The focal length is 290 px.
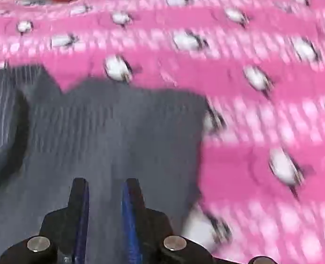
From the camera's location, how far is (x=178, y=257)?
0.240 feet

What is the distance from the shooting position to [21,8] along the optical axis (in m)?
0.572

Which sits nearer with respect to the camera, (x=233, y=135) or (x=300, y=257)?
(x=300, y=257)

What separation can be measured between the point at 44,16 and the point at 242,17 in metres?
0.381

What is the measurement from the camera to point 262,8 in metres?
0.454

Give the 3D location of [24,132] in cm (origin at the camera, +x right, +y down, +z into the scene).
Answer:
(-15.5, 0.2, 30.3)

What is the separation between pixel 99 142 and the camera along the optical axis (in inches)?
11.65

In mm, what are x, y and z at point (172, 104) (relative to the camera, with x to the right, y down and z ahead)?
(10, -28, 306)

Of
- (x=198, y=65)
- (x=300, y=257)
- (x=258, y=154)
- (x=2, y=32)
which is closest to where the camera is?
(x=300, y=257)

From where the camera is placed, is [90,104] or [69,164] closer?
[69,164]

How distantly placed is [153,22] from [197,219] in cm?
31.6

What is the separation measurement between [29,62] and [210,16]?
0.968 ft

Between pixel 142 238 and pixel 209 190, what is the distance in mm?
203

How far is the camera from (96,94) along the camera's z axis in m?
0.346

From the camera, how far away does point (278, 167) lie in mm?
285

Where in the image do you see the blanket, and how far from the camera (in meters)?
(309, 86), 0.350 meters

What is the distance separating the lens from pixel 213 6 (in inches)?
18.22

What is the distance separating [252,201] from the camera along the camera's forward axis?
0.263m
